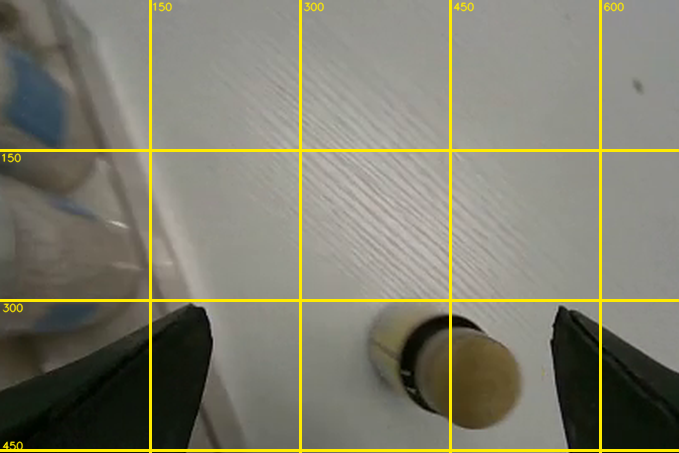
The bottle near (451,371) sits 0.054m from the gripper's fingertips.
